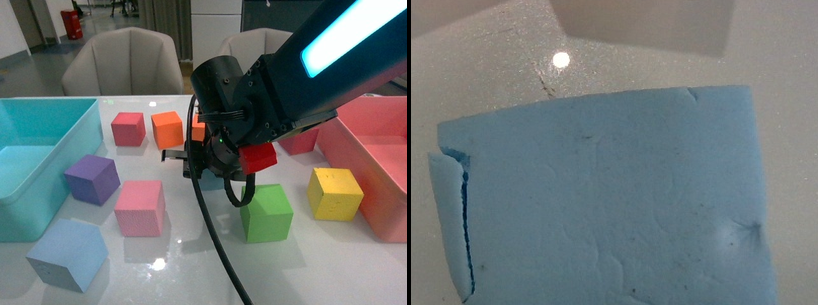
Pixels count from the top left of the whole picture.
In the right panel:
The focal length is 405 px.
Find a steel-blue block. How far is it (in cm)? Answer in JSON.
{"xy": [615, 256], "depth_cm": 6.6}
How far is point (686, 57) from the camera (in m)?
0.15
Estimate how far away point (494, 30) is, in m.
0.17
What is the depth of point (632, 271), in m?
0.07
